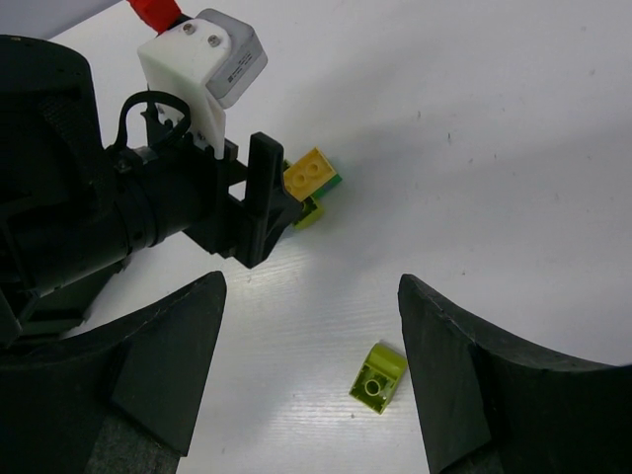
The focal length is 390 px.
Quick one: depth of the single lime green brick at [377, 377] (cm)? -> I'd estimate 33.3 centimeters.
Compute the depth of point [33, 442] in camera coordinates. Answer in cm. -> The depth is 5.7 centimeters.
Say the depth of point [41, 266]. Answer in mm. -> Somewhere near 178 millimeters.
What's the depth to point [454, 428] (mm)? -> 85 millimeters or so.
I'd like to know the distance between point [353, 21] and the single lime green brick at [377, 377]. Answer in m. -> My estimate is 0.353 meters.
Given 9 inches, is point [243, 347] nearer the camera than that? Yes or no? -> no
